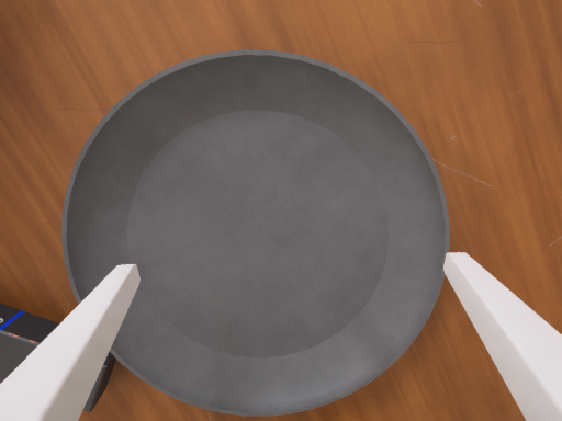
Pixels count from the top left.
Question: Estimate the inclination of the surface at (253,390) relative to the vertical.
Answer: around 55°

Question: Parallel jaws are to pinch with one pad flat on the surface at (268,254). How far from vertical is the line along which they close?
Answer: around 0°

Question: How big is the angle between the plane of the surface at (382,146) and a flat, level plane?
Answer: around 29°

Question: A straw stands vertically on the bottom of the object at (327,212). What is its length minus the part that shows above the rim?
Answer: around 0.5 in

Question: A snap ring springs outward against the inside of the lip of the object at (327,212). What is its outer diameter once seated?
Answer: around 5.6 in

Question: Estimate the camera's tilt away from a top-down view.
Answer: around 14°

